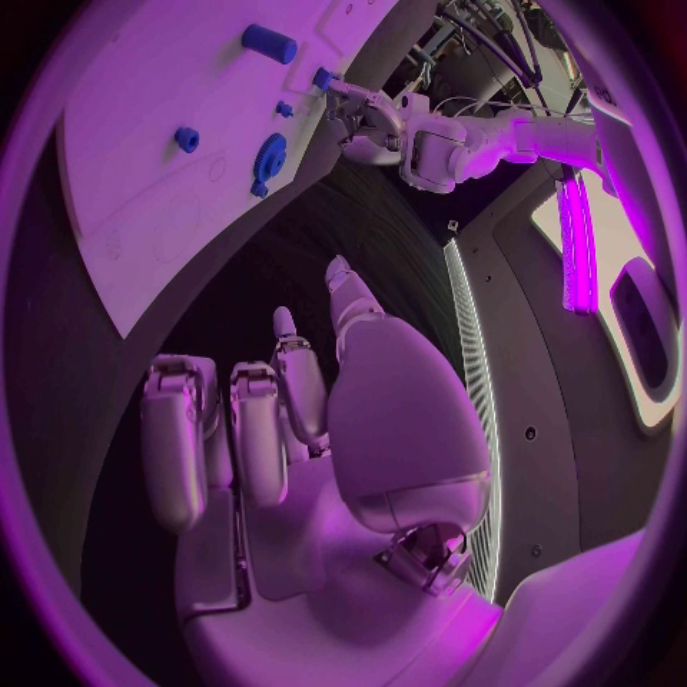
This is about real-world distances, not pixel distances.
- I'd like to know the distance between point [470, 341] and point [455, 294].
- 70 cm
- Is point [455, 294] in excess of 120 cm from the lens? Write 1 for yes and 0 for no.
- 1
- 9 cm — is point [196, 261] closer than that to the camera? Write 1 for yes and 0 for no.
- 0
